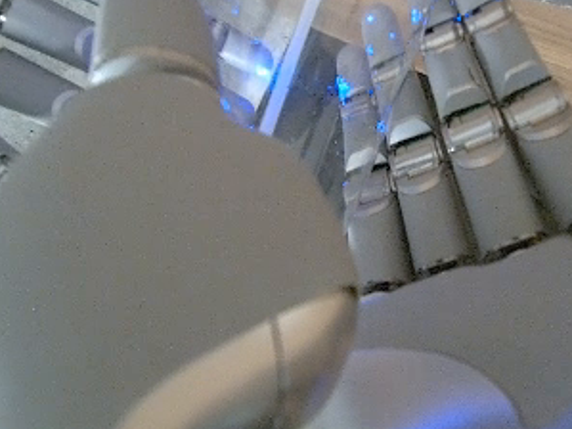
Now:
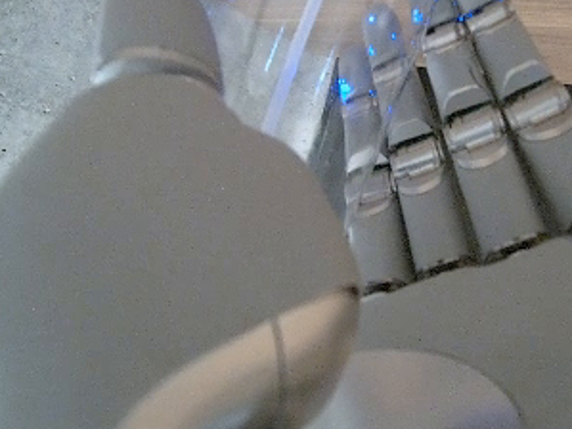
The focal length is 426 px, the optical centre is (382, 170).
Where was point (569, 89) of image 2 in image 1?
hidden
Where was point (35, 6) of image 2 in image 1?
out of view
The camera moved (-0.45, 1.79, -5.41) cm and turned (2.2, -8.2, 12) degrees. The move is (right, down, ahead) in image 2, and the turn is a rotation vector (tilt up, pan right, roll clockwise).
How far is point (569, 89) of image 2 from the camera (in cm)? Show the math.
Same point in image 1: hidden, so can't triangulate
Depth by eye ≈ 58.7 cm
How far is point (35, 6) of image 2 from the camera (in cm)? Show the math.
Same point in image 1: out of view, so can't triangulate
Depth by eye ≈ 64.2 cm
